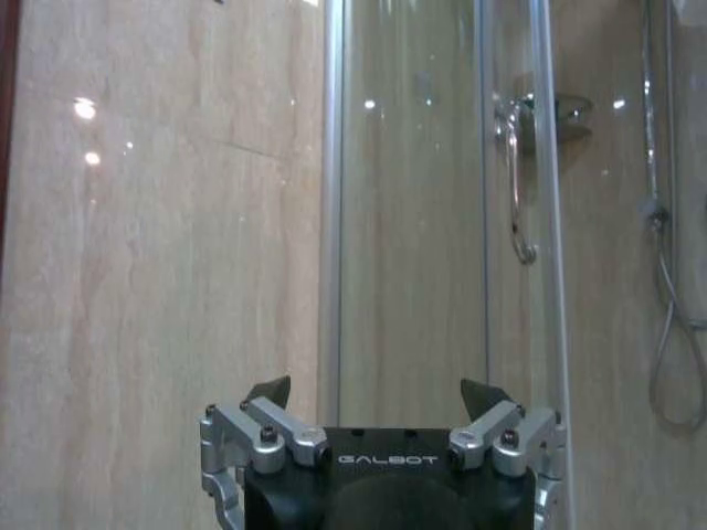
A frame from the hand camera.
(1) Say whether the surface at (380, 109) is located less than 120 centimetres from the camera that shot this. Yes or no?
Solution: yes
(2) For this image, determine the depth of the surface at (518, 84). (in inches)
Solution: Around 19.3 inches.
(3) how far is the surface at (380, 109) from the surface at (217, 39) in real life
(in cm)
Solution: My estimate is 32.8 centimetres.
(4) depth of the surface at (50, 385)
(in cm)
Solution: I'd estimate 51.1 centimetres.
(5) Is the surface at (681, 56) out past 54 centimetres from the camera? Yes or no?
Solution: yes
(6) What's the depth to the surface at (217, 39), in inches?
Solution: The depth is 26.8 inches.
